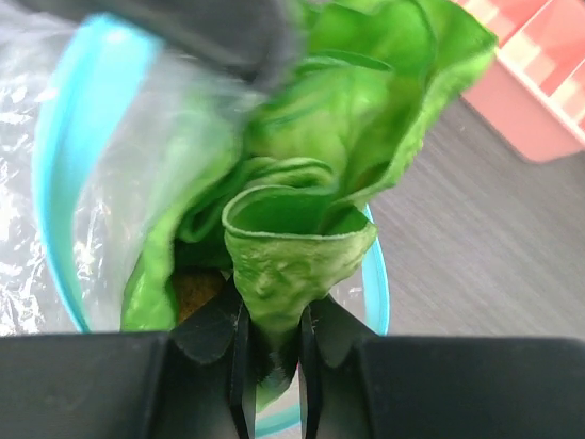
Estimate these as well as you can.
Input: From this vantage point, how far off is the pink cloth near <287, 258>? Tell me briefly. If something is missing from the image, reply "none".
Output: none
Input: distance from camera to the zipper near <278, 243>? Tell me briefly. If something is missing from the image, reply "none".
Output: none
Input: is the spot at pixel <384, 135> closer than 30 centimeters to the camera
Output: Yes
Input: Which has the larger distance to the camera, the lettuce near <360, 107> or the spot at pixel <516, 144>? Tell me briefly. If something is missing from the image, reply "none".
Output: Farther: the spot at pixel <516, 144>
